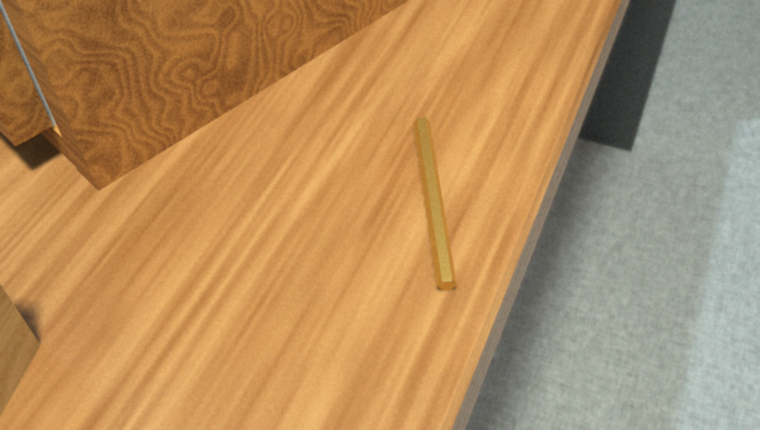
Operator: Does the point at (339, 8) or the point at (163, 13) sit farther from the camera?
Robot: the point at (339, 8)
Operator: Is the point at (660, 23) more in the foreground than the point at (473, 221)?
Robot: no
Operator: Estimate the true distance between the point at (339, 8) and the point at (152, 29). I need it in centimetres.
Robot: 7 centimeters
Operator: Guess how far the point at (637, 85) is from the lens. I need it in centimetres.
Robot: 113 centimeters
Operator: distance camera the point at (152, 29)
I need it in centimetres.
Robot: 22 centimeters
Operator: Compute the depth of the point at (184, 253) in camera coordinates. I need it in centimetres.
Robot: 22 centimeters
